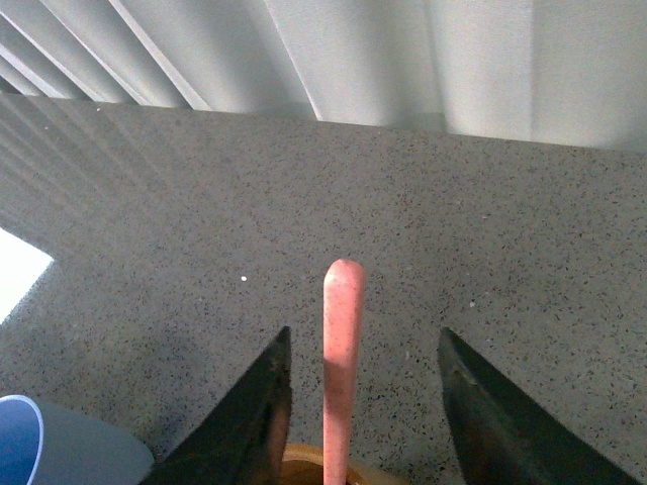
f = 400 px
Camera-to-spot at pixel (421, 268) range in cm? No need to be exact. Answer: 30
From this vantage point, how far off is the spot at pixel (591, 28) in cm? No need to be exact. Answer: 24
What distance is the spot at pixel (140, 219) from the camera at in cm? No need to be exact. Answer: 45
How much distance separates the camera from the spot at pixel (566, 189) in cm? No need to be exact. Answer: 30
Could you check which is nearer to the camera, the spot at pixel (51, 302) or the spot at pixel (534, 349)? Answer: spot at pixel (534, 349)
